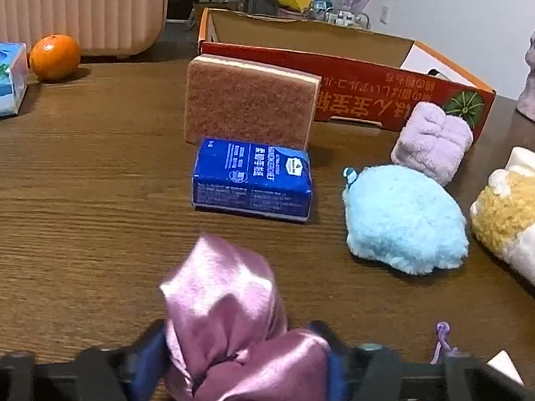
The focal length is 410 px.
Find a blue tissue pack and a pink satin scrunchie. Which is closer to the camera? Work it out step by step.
Blue tissue pack: at (252, 181), depth: about 24.4 cm
Pink satin scrunchie: at (238, 346), depth: about 12.6 cm
Depths: 12.6 < 24.4
Answer: pink satin scrunchie
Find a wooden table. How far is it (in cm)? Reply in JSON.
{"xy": [0, 216], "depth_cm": 23.2}
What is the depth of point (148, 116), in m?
0.361
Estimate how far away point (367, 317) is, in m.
0.202
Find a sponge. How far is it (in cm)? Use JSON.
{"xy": [249, 102], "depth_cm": 28.9}
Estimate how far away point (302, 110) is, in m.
0.280
